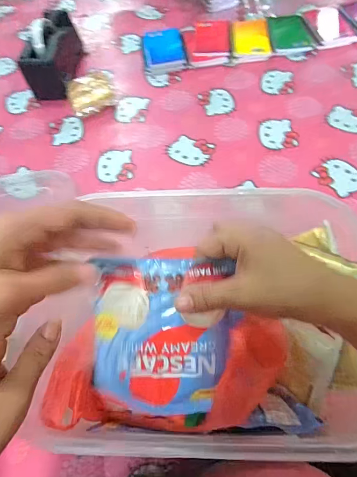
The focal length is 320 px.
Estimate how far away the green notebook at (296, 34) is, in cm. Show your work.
Edge pixels: (269, 41), (319, 41)
Actual span ≈ 11.5 cm
Apparent span = 319 − 269 = 50 px
Distance from the camera = focal length × actual span ÷ apparent span = 320 × 11.5 ÷ 50 = 73.6 cm
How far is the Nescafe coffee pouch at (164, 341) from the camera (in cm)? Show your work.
Edge pixels: (166, 259), (166, 416)
Actual span ≈ 12.9 cm
Apparent span = 416 − 259 = 157 px
Distance from the camera = focal length × actual span ÷ apparent span = 320 × 12.9 ÷ 157 = 26.3 cm
